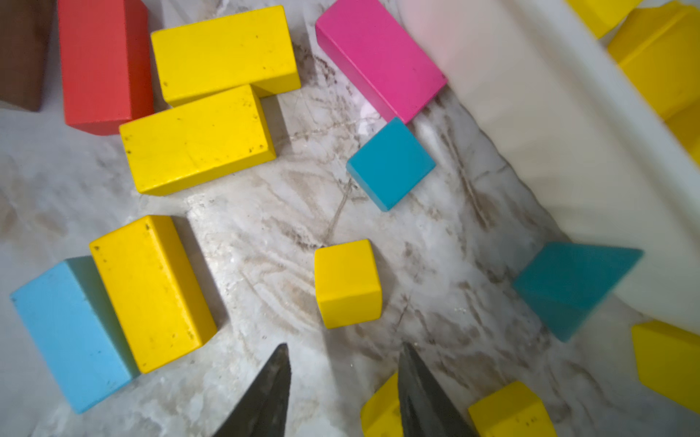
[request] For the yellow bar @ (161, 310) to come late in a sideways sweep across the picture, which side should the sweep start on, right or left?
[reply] Right.
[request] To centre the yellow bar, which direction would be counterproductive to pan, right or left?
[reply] Right.
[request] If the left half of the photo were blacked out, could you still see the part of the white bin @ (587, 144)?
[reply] Yes.
